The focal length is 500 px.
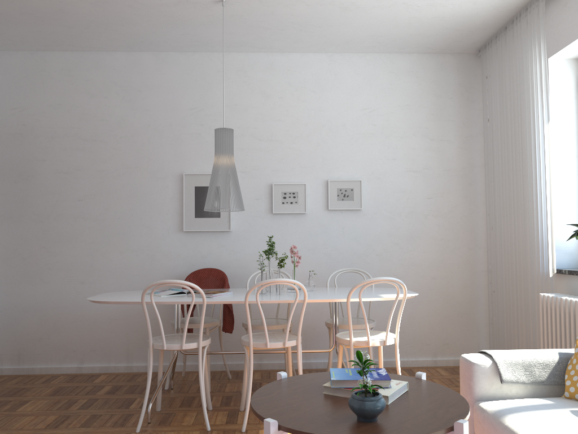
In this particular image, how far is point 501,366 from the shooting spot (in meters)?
2.20

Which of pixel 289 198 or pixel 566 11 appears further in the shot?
pixel 289 198

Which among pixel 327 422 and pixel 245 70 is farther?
pixel 245 70

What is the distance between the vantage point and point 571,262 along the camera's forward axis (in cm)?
356

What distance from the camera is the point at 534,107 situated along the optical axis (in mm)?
3659

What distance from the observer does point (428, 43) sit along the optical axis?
4.48 meters

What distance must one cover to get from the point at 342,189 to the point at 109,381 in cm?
260

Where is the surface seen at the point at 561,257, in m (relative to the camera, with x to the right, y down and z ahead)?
(1.94, 0.22, 3.56)

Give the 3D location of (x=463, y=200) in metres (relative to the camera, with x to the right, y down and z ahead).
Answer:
(1.62, -0.23, 4.67)

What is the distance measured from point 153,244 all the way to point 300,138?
1.65 meters

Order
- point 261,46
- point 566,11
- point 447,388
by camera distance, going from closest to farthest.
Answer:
point 447,388, point 566,11, point 261,46

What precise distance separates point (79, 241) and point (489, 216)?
3663 millimetres

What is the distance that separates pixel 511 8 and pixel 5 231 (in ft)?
15.2

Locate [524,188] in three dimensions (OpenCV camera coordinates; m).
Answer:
(1.79, -0.28, 3.81)

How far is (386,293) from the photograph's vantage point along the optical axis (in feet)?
11.7

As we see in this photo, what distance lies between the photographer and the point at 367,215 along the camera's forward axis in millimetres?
4627

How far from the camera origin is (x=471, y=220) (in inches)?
184

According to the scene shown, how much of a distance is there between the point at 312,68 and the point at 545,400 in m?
3.48

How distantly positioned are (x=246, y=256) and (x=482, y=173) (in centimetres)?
233

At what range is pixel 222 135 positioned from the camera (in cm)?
355

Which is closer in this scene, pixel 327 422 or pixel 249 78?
pixel 327 422

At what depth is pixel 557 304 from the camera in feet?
10.3

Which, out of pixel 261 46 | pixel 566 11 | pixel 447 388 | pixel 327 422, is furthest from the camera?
pixel 261 46
